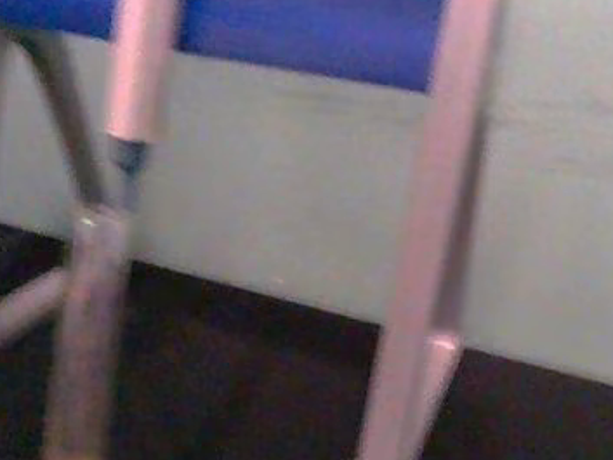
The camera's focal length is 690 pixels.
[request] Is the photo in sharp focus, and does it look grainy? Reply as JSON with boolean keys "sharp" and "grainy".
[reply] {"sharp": false, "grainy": true}
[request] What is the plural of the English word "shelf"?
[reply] The plural of "shelf" is "shelves".
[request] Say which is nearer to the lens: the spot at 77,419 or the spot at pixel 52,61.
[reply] the spot at 77,419
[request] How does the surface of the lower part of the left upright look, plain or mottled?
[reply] Mottled and speckled
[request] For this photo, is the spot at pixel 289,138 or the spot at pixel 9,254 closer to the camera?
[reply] the spot at pixel 289,138
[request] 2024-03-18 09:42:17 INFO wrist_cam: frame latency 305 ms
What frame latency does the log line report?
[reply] 305 ms
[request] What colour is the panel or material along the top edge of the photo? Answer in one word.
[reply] Blue
